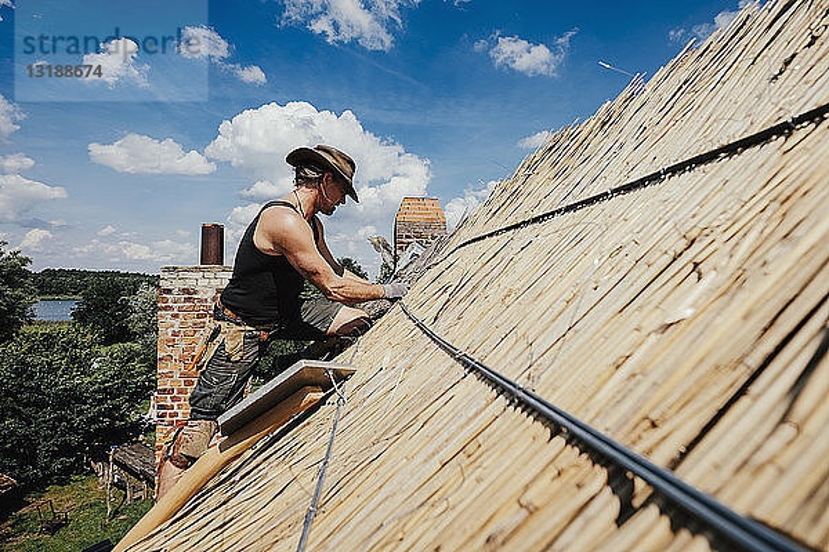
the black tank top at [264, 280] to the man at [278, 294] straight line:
0.1 meters
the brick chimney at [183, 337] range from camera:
4.8 meters
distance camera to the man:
2.8 meters
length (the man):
1.8 meters
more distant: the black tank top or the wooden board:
the black tank top
